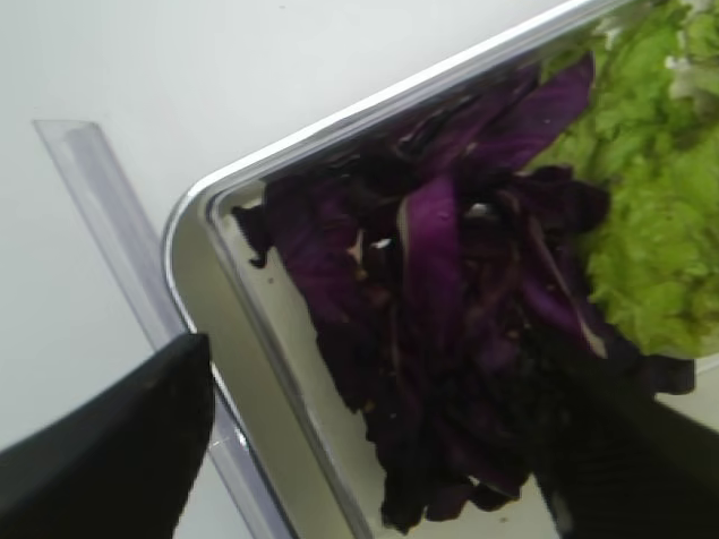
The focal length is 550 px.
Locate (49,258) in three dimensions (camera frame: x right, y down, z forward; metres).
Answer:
(-0.110, -0.004, 0.199)

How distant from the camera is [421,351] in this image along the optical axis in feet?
0.570

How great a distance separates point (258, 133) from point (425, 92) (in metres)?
0.059

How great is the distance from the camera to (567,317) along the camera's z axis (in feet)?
0.569

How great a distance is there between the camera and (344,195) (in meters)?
0.177

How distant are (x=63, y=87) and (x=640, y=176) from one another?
18.6 cm

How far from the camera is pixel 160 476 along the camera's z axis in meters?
0.095

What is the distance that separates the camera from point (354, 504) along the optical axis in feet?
0.701

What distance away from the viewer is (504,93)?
16.3 centimetres

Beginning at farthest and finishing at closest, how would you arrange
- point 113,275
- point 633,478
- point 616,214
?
point 113,275 → point 616,214 → point 633,478

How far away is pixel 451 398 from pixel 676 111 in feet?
0.356

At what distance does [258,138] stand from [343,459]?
12.0 centimetres

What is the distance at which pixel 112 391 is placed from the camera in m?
0.092

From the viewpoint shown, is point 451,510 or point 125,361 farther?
point 125,361

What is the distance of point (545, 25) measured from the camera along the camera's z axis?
167mm

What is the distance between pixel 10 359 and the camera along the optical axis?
208 mm

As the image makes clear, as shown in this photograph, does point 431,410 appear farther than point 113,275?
No

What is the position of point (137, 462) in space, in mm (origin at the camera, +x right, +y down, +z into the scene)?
(-34, 29, 86)

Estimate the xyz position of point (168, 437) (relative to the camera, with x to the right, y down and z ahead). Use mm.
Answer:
(-33, 29, 98)

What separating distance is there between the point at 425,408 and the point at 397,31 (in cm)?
12.0

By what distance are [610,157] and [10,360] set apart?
217mm

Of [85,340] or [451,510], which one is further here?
[85,340]

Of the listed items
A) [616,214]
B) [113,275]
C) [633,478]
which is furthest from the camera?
[113,275]
